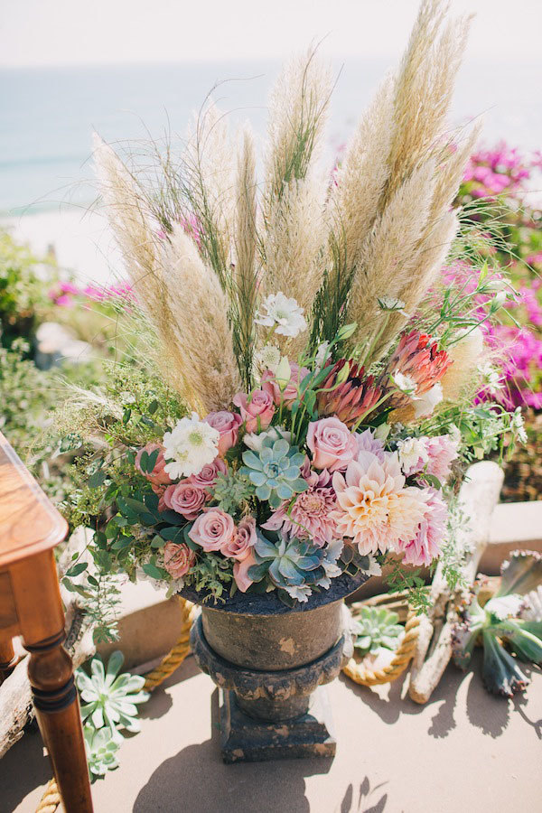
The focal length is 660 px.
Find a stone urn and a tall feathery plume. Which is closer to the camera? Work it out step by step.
Stone urn: pixel (275, 669), depth ≈ 128.4 cm
Tall feathery plume: pixel (295, 182), depth ≈ 109.3 cm
Depths: 109.3 < 128.4
Closer: tall feathery plume
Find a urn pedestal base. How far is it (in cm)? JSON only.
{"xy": [275, 733], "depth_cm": 144.3}
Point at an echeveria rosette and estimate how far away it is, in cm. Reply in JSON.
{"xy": [294, 565], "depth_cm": 110.8}
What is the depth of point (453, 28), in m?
1.065
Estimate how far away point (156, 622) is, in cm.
169.5
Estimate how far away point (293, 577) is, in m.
1.090
